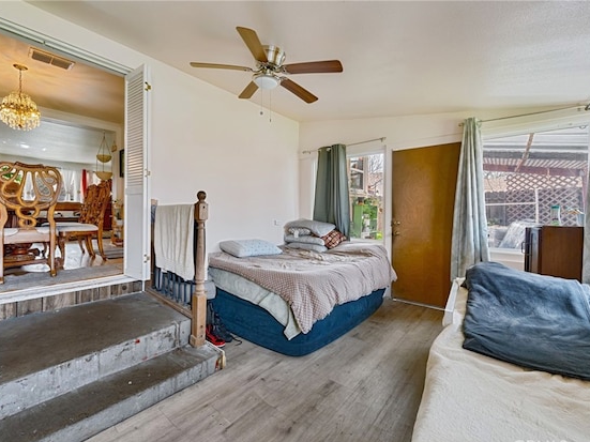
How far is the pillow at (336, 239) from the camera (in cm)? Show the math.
Opposite edges: (324, 245), (342, 233)
Actual size ≈ 31.9 cm
Size in the image = sqrt((342 - 324)^2 + (245 - 233)^2) = 22 px
Focal length ≈ 270 px
Depth = focal length * actual size / size in the image = 270 * 31.9 / 22 = 391.5 cm
